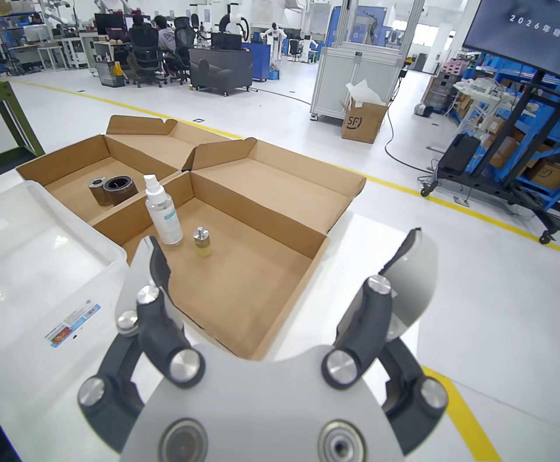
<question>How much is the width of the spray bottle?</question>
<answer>approx. 4.0 centimetres</answer>
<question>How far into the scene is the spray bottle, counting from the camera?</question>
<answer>approx. 33.3 centimetres</answer>
